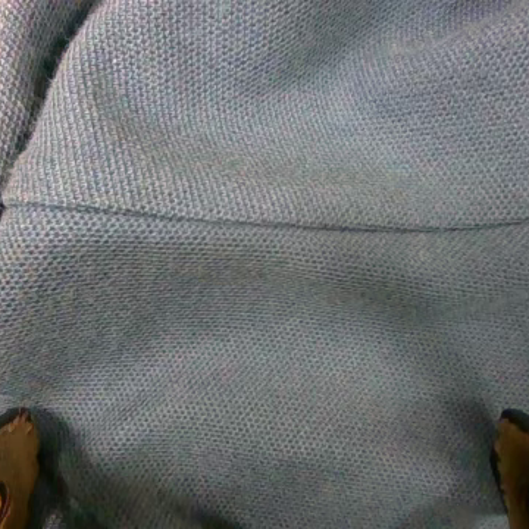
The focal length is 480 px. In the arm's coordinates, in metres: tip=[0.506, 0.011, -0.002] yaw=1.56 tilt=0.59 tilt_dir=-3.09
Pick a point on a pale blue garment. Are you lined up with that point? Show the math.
Pale blue garment: at (335, 225)
Going straight down, the gripper lands at: (265, 432)
Offset right in the picture: about 0.014 m
Offset up in the picture: about 0.042 m
Picture right, in the arm's axes = (cos(yaw), sin(yaw)) = (cos(1.56), sin(1.56)) = (0.011, 1.000)
Picture up, in the arm's axes = (-sin(yaw), cos(yaw)) = (-1.000, 0.011)
Move = offset right * picture right + offset up * picture up = 0.014 * (0.011, 1.000) + 0.042 * (-1.000, 0.011) = (-0.042, 0.014) m
Target = tip + move = (0.506, 0.011) + (-0.042, 0.014) = (0.464, 0.025) m
Distance to move = sqrt((-0.042)^2 + 0.014^2) = 0.044 m
Lined up (within 0.02 m)? 0.044 >= 0.02, so no
